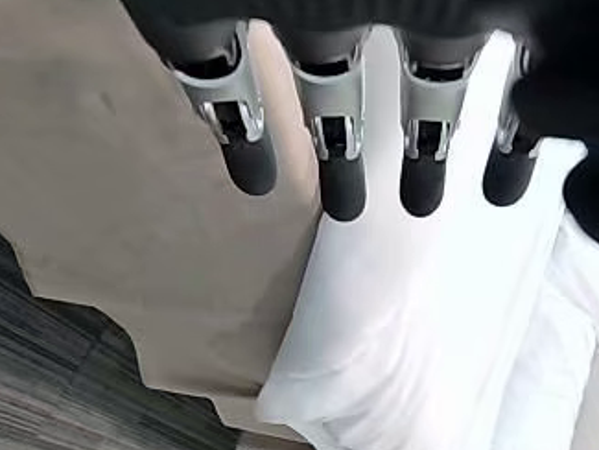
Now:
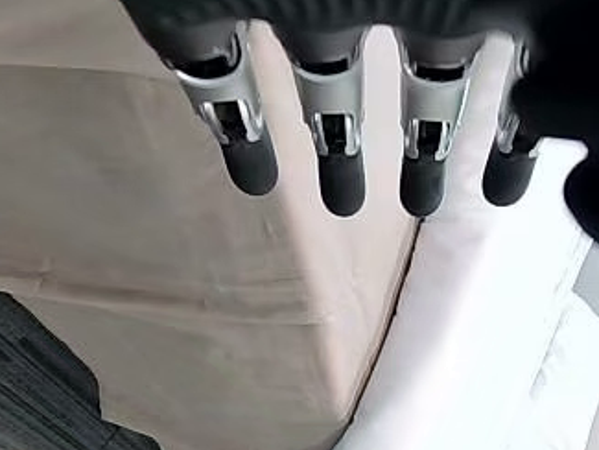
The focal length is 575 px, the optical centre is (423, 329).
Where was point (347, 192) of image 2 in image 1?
on the gripper
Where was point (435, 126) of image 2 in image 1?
on the gripper
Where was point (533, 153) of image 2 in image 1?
on the gripper
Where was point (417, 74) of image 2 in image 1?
on the gripper
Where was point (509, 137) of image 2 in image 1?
on the gripper
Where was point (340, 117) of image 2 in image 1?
on the gripper
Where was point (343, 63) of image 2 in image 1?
on the gripper
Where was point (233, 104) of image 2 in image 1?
on the gripper
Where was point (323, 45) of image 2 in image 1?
on the gripper
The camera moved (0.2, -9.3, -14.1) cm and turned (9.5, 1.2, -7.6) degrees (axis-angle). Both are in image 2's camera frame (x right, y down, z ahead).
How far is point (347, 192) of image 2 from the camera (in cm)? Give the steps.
Same point in image 1: it moves with the camera, so can't triangulate
Depth ≈ 17.8 cm
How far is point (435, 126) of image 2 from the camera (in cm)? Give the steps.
Same point in image 1: it moves with the camera, so can't triangulate
Depth ≈ 15.0 cm
